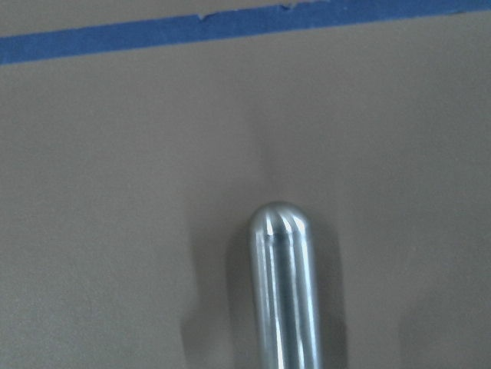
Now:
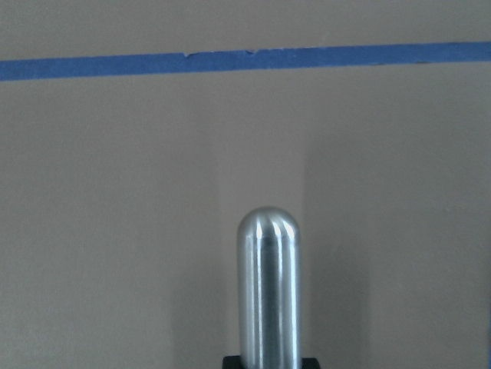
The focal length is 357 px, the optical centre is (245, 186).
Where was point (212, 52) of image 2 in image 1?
[236, 11]
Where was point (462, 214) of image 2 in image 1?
out of view
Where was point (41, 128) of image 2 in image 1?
[21, 128]
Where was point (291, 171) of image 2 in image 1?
[345, 162]
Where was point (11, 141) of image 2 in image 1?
out of view
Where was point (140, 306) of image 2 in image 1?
[165, 340]
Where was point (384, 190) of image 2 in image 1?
[466, 178]
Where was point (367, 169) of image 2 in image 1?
[443, 153]
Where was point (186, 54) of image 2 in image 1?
[201, 16]
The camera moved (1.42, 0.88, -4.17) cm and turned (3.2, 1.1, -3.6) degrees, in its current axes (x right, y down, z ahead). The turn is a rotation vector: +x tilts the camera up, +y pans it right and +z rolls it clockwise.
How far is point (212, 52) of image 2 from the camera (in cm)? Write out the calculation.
Match in image 1: (236, 11)
Lens distortion: small
With the camera's turn undone = (236, 11) rotated by (-3.2, -1.1, 3.6) degrees = (240, 35)
Shift in x = 240 - 212 = 28 px
Pixels from centre = 240 - 245 = -5 px
Depth = (focal length * move right - pixels from centre * move ahead) / shift = (357 * 1.42 - (-5) * (-4.17)) / 28 = (506.94 - 20.85) / 28 = 486.09 / 28 = 17.4 cm
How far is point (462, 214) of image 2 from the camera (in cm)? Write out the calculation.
Match in image 1: out of view, so can't triangulate
Depth by eye: about 19.4 cm
